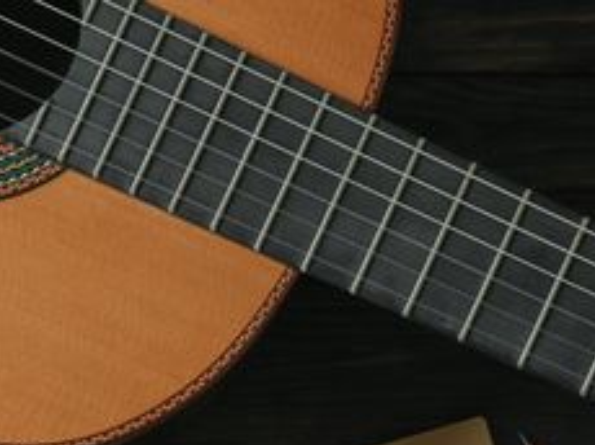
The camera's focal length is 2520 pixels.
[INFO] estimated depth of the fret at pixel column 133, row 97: 89.5 cm
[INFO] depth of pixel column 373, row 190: 88.9 cm
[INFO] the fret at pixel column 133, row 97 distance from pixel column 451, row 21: 16.3 cm
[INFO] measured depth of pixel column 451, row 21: 99.4 cm
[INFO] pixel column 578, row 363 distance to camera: 88.7 cm
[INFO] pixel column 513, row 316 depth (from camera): 88.8 cm
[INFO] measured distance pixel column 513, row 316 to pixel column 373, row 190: 6.7 cm
